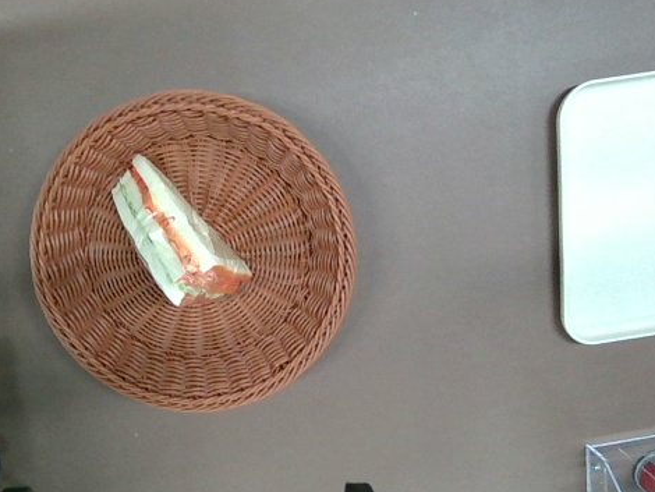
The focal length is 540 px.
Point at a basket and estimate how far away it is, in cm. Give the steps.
Pixel: (255, 180)
Opposite edges: (31, 250), (354, 250)
Size in the image = 354 - 31 = 323 px
True size ~ 29.1 cm
Distance from the camera = focal length * true size / size in the image = 540 * 29.1 / 323 = 48.7 cm
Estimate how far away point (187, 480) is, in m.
0.598
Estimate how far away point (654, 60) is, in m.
0.513
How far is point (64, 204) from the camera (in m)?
0.490
